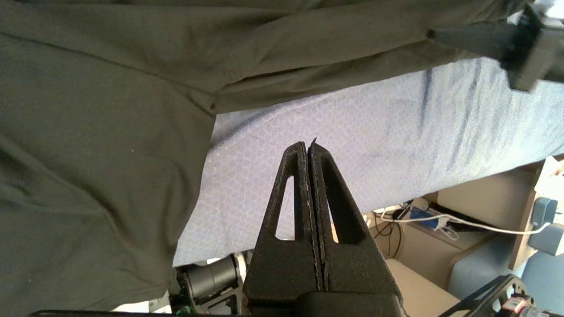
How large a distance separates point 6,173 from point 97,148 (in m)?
0.044

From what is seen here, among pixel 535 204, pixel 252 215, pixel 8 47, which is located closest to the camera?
pixel 8 47

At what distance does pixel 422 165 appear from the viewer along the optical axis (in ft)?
1.383

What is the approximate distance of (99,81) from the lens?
16.4 centimetres

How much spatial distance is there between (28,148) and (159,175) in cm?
7.0

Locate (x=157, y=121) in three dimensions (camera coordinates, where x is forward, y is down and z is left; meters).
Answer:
(0.185, -0.024, 0.079)

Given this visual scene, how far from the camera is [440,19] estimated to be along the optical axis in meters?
0.311

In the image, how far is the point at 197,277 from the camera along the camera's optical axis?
2.227 ft

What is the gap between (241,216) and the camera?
27.9cm

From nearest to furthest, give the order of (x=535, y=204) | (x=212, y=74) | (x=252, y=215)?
(x=212, y=74) → (x=252, y=215) → (x=535, y=204)

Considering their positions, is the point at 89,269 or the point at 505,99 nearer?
the point at 89,269

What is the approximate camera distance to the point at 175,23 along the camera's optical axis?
184 mm

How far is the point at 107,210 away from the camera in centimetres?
18.7

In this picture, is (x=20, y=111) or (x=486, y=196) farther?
(x=486, y=196)

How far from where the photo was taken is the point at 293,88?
245 millimetres

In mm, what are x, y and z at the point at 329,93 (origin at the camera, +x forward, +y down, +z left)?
(282, -62, -46)

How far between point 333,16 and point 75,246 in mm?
258

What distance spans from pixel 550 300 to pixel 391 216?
0.594 m

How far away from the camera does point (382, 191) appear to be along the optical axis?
394mm

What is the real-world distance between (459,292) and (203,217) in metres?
1.229

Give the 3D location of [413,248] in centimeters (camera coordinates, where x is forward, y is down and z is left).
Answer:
(132.2, 40.9, -59.9)

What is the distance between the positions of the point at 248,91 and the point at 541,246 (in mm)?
1276

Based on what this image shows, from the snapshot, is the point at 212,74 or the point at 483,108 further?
the point at 483,108
